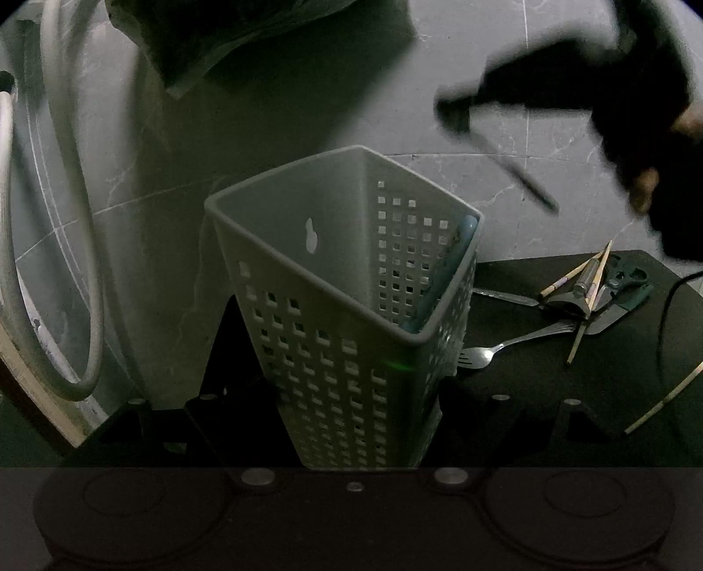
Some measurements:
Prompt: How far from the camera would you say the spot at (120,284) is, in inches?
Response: 13.4 in

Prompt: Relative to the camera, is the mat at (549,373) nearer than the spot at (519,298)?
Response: yes

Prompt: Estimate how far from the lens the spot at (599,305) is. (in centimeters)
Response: 30.2 cm

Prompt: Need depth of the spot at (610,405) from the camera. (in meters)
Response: 0.201 m

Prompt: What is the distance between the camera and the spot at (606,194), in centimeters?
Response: 35.8 cm

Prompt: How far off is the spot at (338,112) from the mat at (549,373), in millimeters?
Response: 308 mm

